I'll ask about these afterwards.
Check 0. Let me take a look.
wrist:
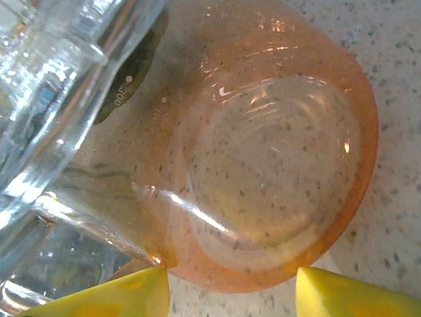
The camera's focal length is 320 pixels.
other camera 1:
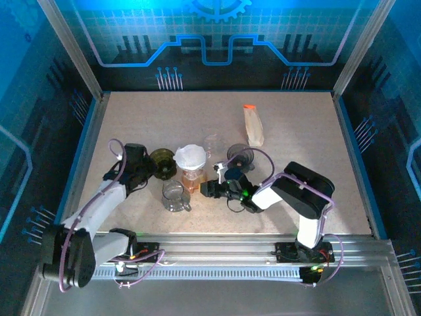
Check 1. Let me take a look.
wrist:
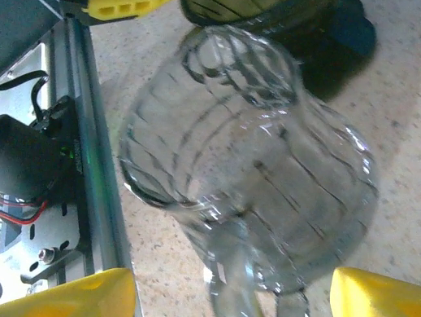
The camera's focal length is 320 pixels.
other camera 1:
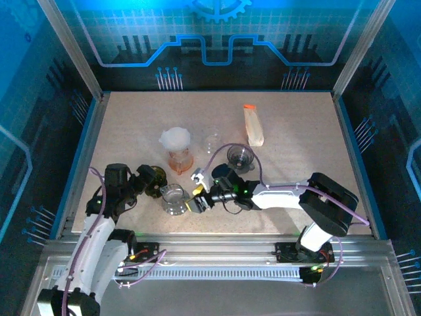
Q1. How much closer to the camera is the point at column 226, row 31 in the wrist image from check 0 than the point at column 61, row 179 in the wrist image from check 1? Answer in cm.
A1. 12.6

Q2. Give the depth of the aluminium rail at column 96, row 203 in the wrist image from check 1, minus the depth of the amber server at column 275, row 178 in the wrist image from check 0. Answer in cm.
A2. 14.5

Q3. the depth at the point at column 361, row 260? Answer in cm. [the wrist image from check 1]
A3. 15.2

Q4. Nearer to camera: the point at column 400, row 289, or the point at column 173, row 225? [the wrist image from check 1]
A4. point at column 400, row 289

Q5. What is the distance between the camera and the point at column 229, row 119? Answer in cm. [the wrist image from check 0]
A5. 15.3

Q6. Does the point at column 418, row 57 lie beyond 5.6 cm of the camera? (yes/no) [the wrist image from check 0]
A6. yes

